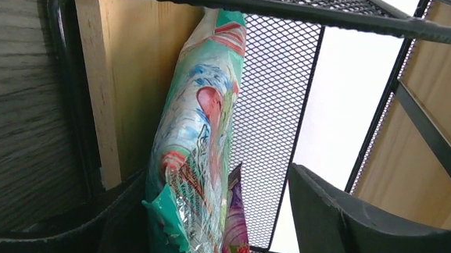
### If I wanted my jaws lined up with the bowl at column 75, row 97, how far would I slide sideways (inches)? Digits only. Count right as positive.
Not found.

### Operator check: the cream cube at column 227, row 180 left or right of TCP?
Not in the image.

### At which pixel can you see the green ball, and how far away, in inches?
Can't see any green ball.

